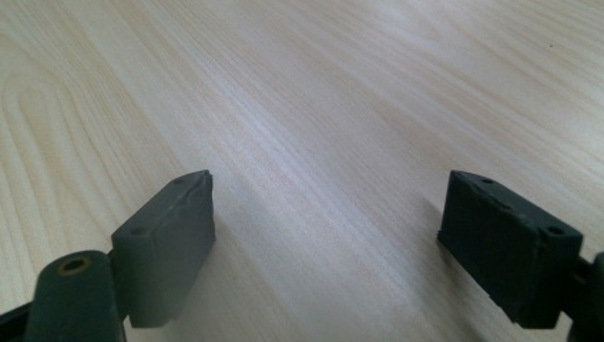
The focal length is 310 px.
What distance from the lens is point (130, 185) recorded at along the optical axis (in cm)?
11.2

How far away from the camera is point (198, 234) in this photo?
7.9cm

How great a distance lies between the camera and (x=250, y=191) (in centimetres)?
11.1

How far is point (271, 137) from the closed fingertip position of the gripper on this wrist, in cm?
3.0

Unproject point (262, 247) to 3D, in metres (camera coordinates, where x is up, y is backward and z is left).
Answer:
(-0.025, -0.101, 0.013)

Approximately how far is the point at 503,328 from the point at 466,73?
0.10m

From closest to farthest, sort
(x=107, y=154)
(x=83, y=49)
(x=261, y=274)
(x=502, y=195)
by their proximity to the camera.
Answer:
(x=502, y=195) → (x=261, y=274) → (x=107, y=154) → (x=83, y=49)

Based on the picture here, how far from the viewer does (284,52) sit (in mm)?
146

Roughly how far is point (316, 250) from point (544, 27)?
0.16 m

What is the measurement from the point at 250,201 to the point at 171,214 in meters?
0.04

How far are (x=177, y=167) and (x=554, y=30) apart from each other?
0.622 feet

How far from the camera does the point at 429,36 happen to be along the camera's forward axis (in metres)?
0.15

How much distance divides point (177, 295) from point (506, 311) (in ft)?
0.23

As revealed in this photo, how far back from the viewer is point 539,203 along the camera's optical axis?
108 millimetres

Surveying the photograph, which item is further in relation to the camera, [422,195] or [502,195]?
[422,195]

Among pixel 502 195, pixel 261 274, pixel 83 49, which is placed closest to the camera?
pixel 502 195

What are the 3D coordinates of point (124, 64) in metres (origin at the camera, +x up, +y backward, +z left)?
(0.049, -0.142, 0.082)

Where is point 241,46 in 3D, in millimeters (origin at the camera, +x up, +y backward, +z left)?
(59, -148, 29)

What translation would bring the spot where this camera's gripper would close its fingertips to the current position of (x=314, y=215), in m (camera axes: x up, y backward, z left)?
(-0.009, 0.006, 0.005)

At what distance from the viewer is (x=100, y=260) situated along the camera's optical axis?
2.15 inches

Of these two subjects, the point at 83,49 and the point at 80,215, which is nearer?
the point at 80,215

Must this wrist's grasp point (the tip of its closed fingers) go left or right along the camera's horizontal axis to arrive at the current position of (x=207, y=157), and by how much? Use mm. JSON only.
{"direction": "left", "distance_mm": 45}

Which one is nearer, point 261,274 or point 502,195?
point 502,195

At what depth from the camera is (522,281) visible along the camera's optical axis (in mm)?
60

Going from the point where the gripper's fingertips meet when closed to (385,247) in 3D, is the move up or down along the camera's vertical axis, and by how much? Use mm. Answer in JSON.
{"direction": "down", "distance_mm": 18}

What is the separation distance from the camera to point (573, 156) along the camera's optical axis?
0.12 metres

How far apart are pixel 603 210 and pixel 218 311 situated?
0.13 meters
